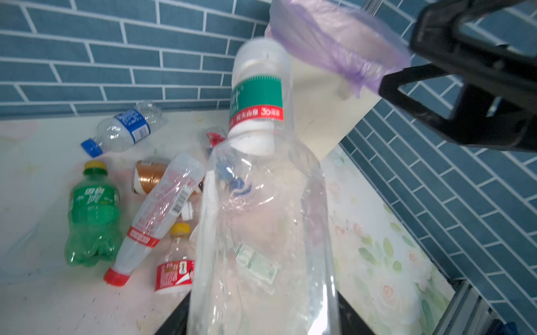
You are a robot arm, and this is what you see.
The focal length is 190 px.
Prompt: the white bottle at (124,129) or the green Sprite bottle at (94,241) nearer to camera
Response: the green Sprite bottle

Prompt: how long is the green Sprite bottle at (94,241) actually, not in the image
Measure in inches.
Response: 6.3 inches

